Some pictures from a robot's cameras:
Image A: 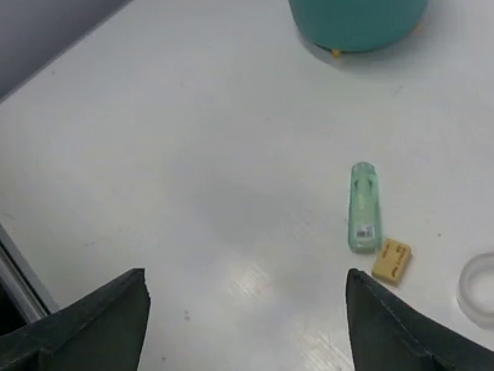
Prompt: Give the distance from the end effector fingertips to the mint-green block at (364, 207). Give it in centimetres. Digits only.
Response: 28.2

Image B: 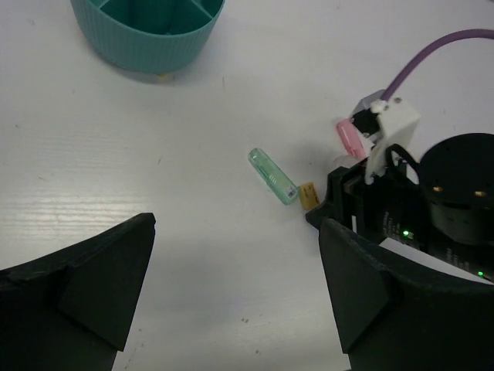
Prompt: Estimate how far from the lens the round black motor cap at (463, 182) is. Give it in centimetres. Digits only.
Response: 18.6

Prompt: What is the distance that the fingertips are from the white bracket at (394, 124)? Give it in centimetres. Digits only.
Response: 18.3

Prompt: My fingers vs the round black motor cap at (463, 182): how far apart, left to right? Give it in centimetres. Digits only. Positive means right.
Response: +14.0

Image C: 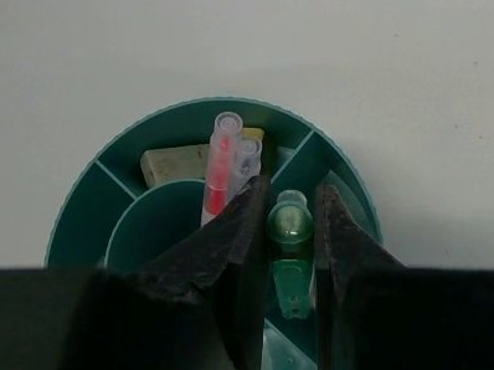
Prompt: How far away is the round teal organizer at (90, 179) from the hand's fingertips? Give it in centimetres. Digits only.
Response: 12.2

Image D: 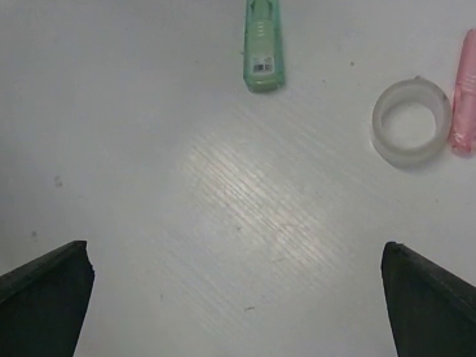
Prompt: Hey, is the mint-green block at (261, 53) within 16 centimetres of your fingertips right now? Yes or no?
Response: No.

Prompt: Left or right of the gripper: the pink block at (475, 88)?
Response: right

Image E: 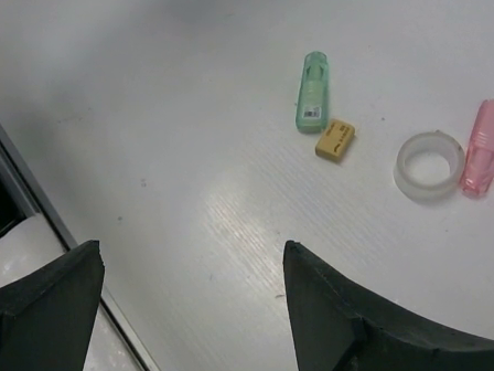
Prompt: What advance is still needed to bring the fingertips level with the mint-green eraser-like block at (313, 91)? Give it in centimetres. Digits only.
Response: 24.3

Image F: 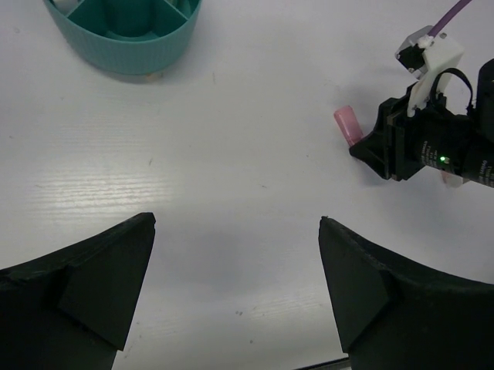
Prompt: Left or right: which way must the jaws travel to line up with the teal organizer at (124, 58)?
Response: left

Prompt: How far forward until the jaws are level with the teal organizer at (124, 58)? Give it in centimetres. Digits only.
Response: 20.2

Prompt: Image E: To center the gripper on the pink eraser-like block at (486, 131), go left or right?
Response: right

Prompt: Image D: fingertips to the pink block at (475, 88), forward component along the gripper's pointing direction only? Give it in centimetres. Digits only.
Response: 17.6

